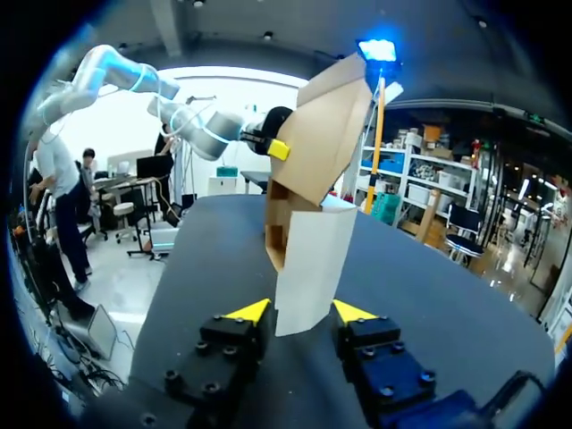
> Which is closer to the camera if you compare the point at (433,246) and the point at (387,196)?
the point at (433,246)
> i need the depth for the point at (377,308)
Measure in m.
About 0.23 meters.
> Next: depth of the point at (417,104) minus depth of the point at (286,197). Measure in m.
Depth difference is 1.94 meters.
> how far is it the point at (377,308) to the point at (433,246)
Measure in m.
approx 2.59 meters
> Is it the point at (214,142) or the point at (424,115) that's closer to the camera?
The point at (214,142) sits closer.
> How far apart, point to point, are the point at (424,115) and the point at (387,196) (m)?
My estimate is 1.86 meters.
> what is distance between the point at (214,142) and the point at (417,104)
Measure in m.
3.63 meters
